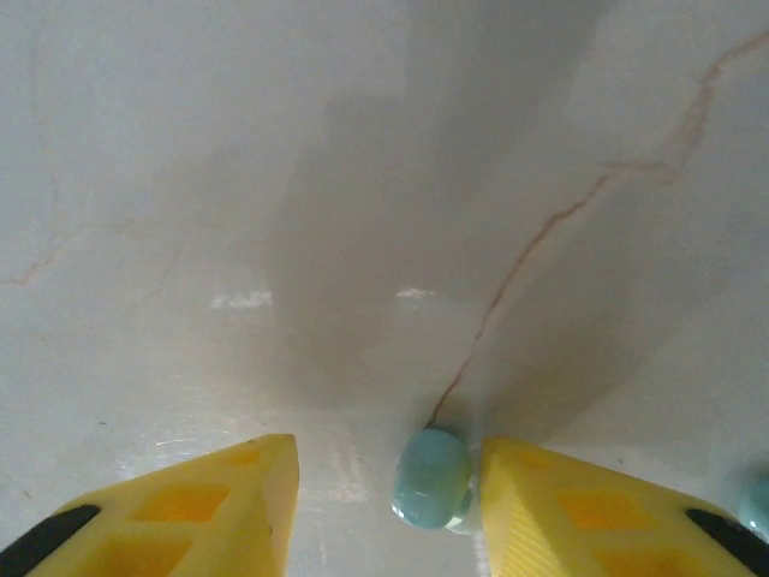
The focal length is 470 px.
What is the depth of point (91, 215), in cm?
8.1
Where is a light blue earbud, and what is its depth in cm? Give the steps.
Location: (430, 479)
Endpoints: (427, 528), (441, 429)
Span in pixels = sqrt((441 - 427)^2 + (528 - 429)^2) = 100 px
True span ≈ 1.9 cm
Depth = focal length * true span / span in pixels = 470 * 1.9 / 100 = 8.9 cm
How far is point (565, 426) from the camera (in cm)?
9.1
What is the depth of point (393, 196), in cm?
7.1
